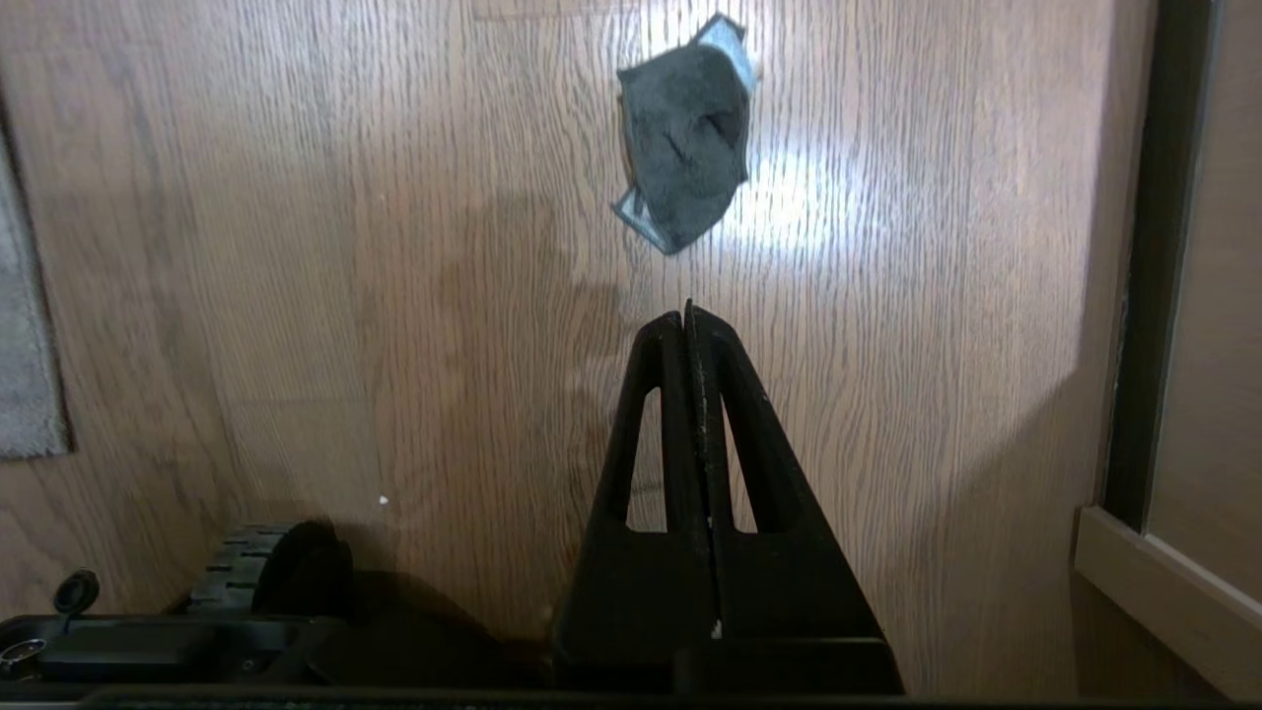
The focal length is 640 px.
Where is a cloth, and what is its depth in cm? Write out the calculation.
Position in the image: (685, 148)
Endpoints: (682, 251), (688, 40)
Size in pixels = √((688 − 682)² + (251 − 40)²) = 211 px
True size ≈ 15.1 cm
Distance from the camera = focal length × true size ÷ size in pixels = 640 × 15.1 ÷ 211 = 45.8 cm
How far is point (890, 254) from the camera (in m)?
0.514
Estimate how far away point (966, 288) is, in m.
0.517
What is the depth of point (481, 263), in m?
0.526
